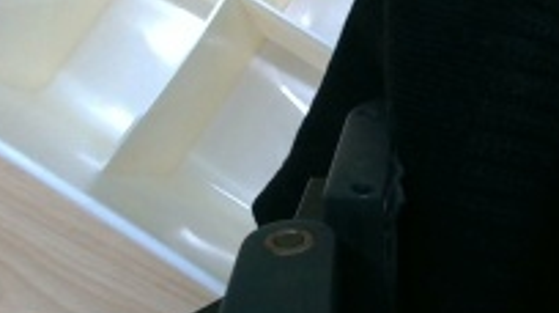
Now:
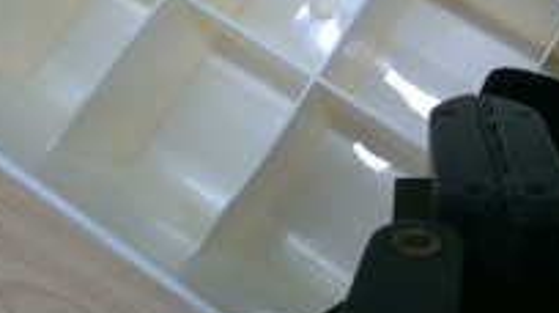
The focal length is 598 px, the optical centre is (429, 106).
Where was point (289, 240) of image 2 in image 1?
[213, 173]
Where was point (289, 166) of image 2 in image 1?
[210, 91]
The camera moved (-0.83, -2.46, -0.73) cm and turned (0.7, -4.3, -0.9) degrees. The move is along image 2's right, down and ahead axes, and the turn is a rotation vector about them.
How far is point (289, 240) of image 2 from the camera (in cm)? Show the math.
Match in image 1: (213, 173)
Lens distortion: small
Without the rotation = (213, 173) rotated by (-0.7, 4.3, 0.9) degrees = (261, 176)
Shift in y = 176 − 240 = -64 px
Pixels from centre = 176 − 106 = 70 px
Depth = (focal length × move down − pixels from centre × move ahead) ÷ shift = (598 × (-2.46) − 70 × (-0.73)) ÷ (-64) = (-1471.08 − (-51.1)) ÷ (-64) = -1419.98 ÷ (-64) = 22.2 cm
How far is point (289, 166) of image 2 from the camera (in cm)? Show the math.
Match in image 1: (210, 91)
Lens distortion: small
Without the rotation = (210, 91) rotated by (-0.7, 4.3, 0.9) degrees = (260, 96)
Shift in y = 96 − 166 = -70 px
Pixels from centre = 96 − 106 = -10 px
Depth = (focal length × move down − pixels from centre × move ahead) ÷ shift = (598 × (-2.46) − (-10) × (-0.73)) ÷ (-70) = (-1471.08 − 7.3) ÷ (-70) = -1478.38 ÷ (-70) = 21.1 cm
